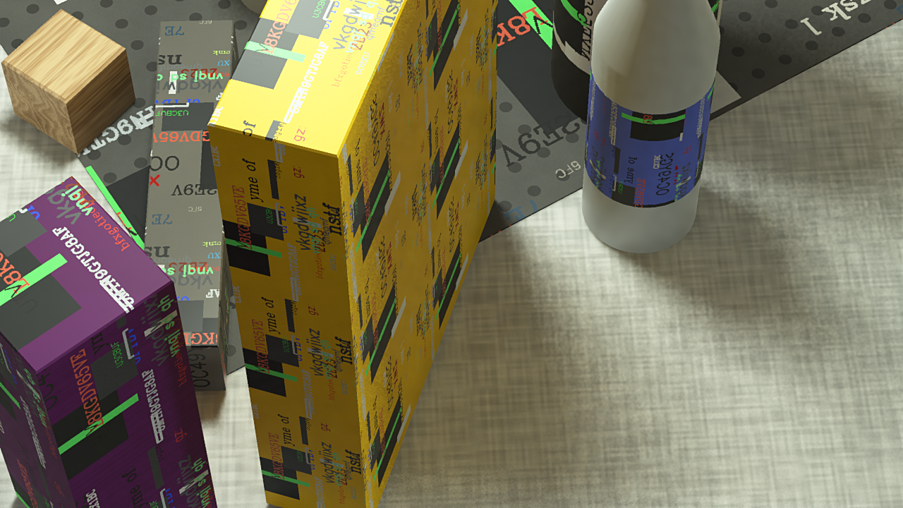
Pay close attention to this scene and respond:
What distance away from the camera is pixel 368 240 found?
90.5cm

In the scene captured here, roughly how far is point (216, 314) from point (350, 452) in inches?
4.81

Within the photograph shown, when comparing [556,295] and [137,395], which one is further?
[556,295]

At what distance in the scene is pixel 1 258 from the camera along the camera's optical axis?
2.996ft

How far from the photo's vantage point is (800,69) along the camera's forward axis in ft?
4.009

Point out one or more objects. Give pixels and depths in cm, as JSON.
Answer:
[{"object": "block", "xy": [69, 81], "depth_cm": 116.1}]

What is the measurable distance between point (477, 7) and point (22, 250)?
0.765 ft

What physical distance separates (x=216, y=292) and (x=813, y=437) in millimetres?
300

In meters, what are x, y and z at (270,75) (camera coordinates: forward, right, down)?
(0.843, -0.068, -0.067)

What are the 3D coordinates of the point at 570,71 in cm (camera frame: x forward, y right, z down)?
(118.2, 6.3, -9.7)

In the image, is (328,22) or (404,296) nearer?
(328,22)

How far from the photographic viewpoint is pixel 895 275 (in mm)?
1145

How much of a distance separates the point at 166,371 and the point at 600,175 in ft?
0.892

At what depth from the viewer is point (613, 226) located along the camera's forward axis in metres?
1.140

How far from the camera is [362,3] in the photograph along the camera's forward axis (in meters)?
0.863

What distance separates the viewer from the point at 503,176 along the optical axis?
46.52 inches

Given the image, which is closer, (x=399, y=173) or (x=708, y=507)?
(x=399, y=173)

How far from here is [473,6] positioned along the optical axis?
3.253 ft
